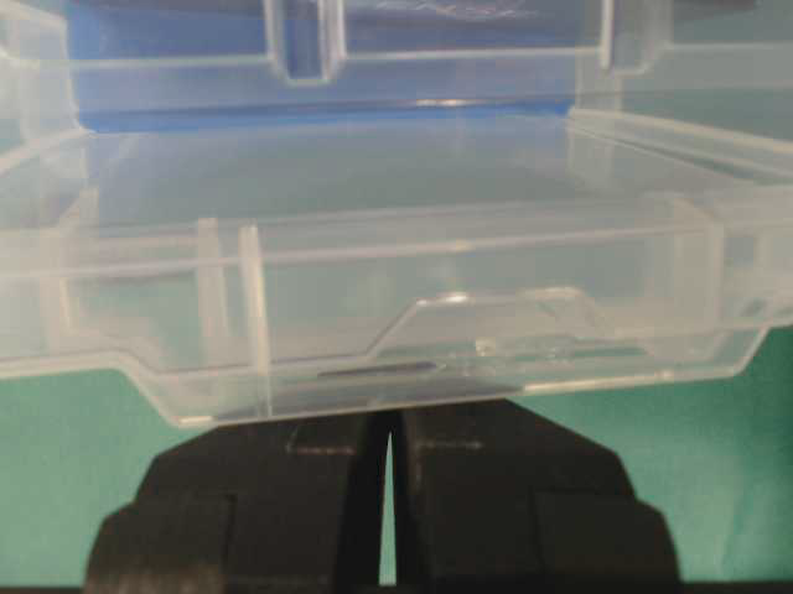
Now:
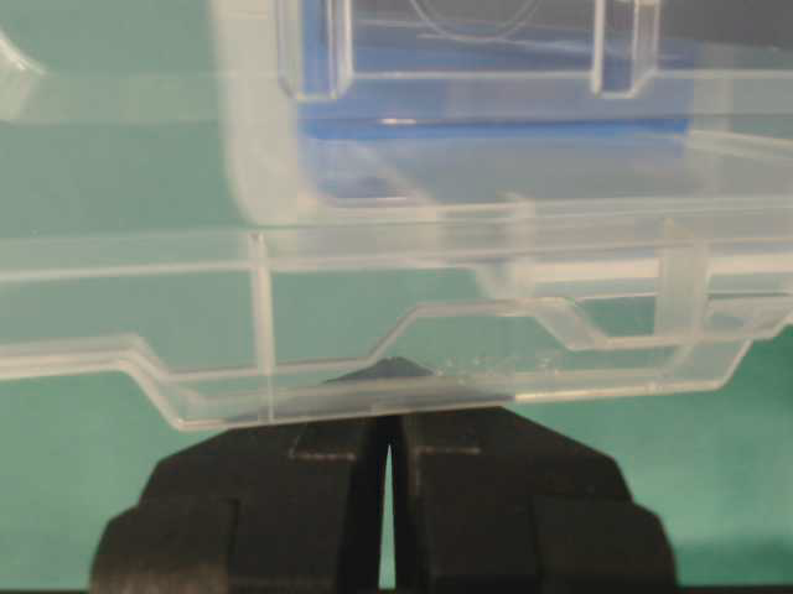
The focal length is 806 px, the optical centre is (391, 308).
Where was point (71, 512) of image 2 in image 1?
out of view
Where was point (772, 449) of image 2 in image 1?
[684, 482]
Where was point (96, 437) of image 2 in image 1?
out of view
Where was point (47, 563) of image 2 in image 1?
out of view
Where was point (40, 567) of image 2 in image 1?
out of view
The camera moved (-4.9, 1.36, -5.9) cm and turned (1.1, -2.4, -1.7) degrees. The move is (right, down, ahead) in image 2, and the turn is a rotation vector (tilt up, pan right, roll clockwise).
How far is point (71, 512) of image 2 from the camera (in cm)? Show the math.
Same point in image 1: out of view, so can't triangulate
Depth by eye ≈ 34.8 cm
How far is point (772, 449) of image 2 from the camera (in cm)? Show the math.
Same point in image 1: (684, 482)
Lens distortion: small
Without the rotation = (684, 482) rotated by (-1.1, 2.4, 1.7) degrees = (719, 511)
Parallax in y = 511 - 449 = 62 px
Pixels from centre = 511 - 308 = 203 px
Depth = (focal length · move down - pixels from centre · move ahead) / parallax = (806 · 1.36 - 203 · (-5.9)) / 62 = (1096.16 - (-1197.7)) / 62 = 2293.86 / 62 = 37.0 cm
